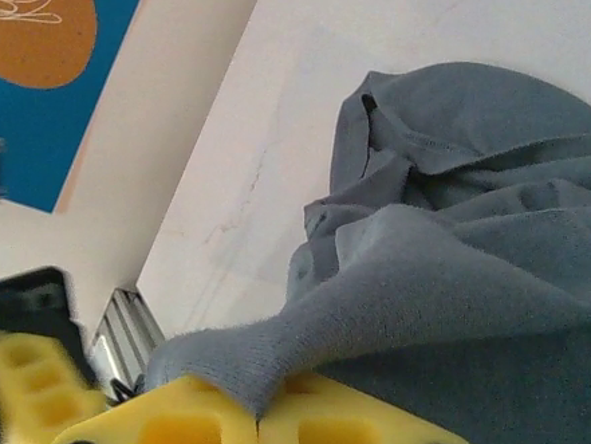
the spot at (152, 341) distance from the spot at (564, 224) (mm) = 538
the spot at (564, 224) distance from viewpoint (mm) = 180
camera-nearest of the spot at (176, 239) and the spot at (48, 425) = spot at (48, 425)
farther from viewpoint the spot at (152, 341) vs the spot at (194, 121) = spot at (194, 121)
depth reading for the spot at (184, 130) (mm) = 741
